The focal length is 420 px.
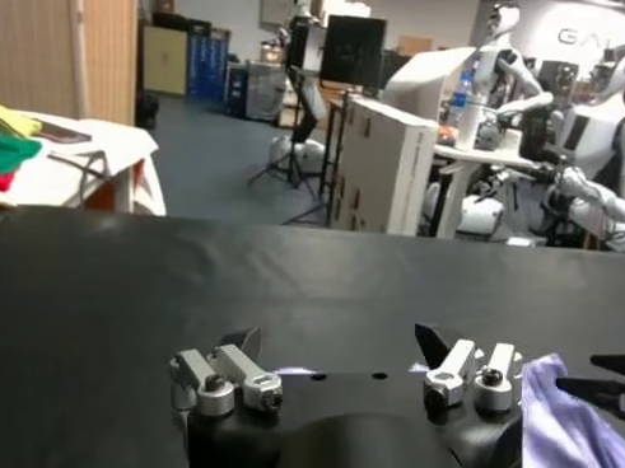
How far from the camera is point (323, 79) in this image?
2198 mm

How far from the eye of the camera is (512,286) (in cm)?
54.0

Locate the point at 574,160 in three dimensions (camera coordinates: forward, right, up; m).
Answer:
(1.880, 1.207, 0.336)

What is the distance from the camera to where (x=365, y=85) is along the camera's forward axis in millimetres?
2105

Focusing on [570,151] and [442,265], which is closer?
[442,265]

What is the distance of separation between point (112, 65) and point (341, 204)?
1.321 metres

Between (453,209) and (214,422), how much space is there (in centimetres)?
161.0

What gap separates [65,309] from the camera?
379 millimetres

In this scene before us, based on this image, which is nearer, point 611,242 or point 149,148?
point 149,148

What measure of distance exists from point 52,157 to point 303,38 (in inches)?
96.80

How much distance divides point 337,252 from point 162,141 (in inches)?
157.96

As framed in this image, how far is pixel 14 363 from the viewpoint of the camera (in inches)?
12.37

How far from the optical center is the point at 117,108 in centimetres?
223.3

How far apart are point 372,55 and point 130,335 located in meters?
1.999

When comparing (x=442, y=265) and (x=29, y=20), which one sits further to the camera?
(x=29, y=20)

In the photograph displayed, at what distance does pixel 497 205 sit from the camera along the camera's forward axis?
298.0 cm

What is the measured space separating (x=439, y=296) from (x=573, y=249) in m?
0.360

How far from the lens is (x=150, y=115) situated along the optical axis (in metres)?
4.683

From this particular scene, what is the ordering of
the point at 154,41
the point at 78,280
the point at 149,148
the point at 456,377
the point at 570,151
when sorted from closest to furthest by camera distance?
the point at 456,377, the point at 78,280, the point at 149,148, the point at 570,151, the point at 154,41

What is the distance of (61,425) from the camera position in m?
0.271

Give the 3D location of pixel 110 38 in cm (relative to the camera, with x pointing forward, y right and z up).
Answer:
(200.0, -96.1, 92.7)

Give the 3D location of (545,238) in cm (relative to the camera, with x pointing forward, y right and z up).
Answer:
(225.5, 128.2, -2.4)

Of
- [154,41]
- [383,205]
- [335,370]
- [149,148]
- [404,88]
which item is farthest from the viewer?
[154,41]
